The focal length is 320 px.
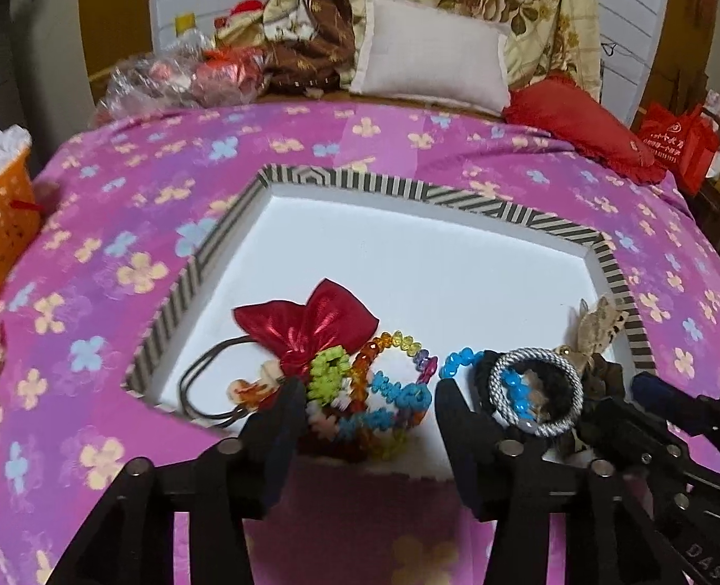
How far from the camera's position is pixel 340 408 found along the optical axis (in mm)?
154

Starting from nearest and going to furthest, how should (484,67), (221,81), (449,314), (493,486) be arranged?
(493,486) < (449,314) < (221,81) < (484,67)

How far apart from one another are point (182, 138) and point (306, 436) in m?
0.500

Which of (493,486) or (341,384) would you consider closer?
(493,486)

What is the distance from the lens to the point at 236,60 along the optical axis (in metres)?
0.597

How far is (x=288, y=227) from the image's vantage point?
0.270 m

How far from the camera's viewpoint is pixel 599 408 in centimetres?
11.5

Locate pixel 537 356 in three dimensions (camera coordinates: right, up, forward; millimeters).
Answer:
(105, -37, 169)

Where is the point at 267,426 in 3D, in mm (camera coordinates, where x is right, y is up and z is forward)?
(-27, -39, 87)

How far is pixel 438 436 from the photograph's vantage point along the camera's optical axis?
0.165m

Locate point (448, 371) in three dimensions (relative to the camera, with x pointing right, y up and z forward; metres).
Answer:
(0.053, -0.047, 0.187)

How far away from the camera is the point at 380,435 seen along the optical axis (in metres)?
0.149

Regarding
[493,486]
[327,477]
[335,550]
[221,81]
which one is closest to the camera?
[493,486]

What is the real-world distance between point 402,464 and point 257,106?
24.14 inches

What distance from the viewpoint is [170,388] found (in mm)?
170

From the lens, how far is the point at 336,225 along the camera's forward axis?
27.4 cm

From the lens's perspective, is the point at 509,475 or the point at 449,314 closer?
the point at 509,475

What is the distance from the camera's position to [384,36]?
0.641 metres

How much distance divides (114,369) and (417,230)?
10.46 inches

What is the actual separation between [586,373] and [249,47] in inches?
37.04

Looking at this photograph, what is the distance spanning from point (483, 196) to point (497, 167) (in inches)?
6.67

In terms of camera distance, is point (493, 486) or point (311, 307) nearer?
point (493, 486)

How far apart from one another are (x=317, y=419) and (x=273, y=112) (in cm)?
52.1
